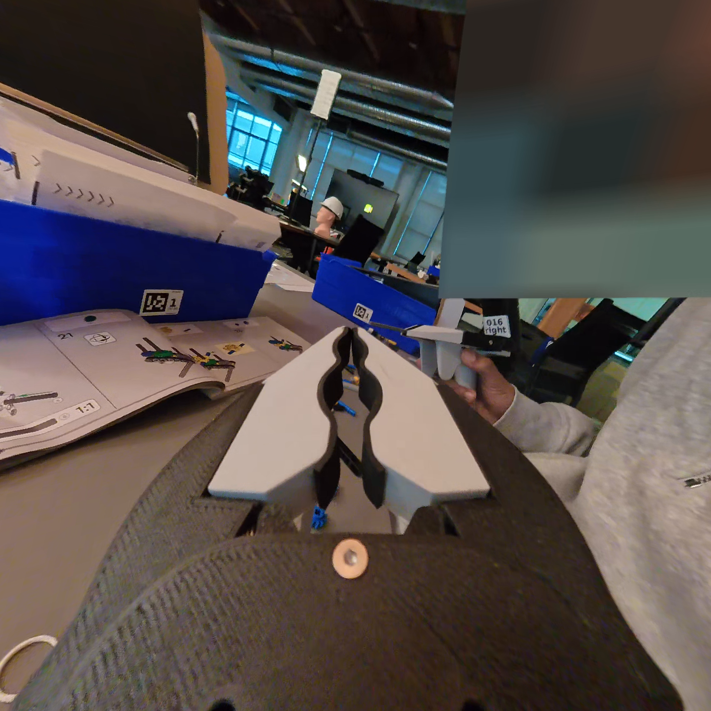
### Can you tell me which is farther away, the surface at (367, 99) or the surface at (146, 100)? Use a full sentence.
Given the surface at (367, 99) and the surface at (146, 100), the farther one from the lens is the surface at (367, 99).

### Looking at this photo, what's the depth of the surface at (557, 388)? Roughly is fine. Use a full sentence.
Seen from the camera, the surface at (557, 388) lies at a depth of 175 centimeters.

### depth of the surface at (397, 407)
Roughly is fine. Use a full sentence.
Relative to the camera, the surface at (397, 407) sits at a depth of 9 centimeters.

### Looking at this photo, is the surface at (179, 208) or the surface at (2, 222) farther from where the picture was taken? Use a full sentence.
Of the surface at (179, 208) and the surface at (2, 222), the more distant from the viewpoint is the surface at (179, 208).

